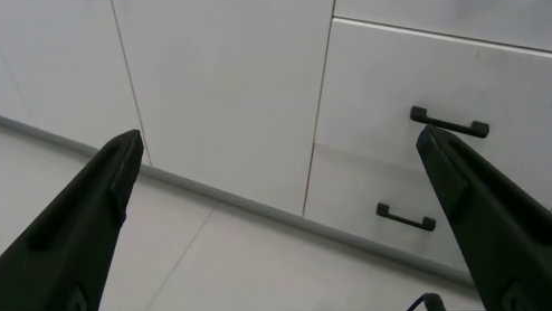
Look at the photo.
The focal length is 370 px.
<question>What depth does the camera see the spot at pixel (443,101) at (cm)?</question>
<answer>52.1</answer>
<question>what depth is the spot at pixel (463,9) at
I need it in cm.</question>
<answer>45.4</answer>
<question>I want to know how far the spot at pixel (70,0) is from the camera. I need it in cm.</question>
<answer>67.1</answer>
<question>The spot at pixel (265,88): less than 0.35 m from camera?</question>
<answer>No</answer>
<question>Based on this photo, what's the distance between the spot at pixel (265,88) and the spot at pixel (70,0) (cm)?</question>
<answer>41.1</answer>
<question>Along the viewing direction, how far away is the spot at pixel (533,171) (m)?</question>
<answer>0.540</answer>
